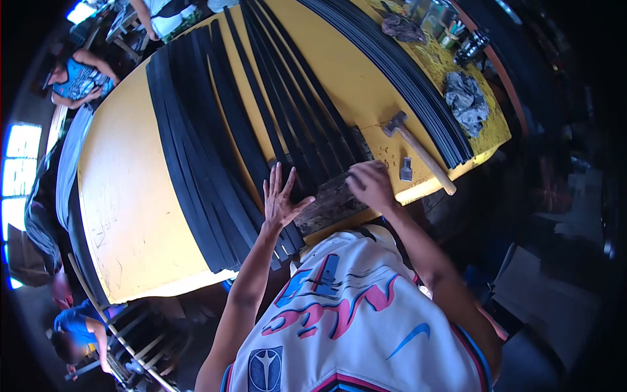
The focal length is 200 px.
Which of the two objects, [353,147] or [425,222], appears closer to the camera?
[353,147]

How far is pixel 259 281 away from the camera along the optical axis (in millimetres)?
435

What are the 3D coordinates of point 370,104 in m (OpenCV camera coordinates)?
(0.201, -0.342, 0.581)

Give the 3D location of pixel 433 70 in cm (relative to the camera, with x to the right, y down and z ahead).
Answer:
(51.3, -56.8, 57.1)

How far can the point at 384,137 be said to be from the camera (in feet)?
1.934

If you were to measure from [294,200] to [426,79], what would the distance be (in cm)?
68.4

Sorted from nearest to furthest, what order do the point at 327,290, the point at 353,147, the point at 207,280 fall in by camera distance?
1. the point at 327,290
2. the point at 353,147
3. the point at 207,280

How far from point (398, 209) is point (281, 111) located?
451mm

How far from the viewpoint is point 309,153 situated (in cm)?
56.7

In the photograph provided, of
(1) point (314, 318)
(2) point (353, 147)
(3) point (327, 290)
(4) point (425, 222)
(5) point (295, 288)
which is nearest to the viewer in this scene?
(1) point (314, 318)

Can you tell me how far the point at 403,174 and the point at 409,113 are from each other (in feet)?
0.736

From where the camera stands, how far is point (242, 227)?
1.894ft

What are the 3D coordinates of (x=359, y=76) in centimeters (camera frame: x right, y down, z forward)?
(17.7, -46.4, 58.9)

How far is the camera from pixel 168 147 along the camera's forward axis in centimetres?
57.3

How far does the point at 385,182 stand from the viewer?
44.3 centimetres

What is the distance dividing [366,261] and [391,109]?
19.94 inches

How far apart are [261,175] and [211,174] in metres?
0.161

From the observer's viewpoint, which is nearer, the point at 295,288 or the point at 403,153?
the point at 295,288

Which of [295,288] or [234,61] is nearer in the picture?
[295,288]

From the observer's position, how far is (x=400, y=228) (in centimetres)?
43.2

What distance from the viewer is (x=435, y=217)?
1.324m

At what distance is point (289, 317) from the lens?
0.841ft

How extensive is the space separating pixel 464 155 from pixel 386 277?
1.879 feet
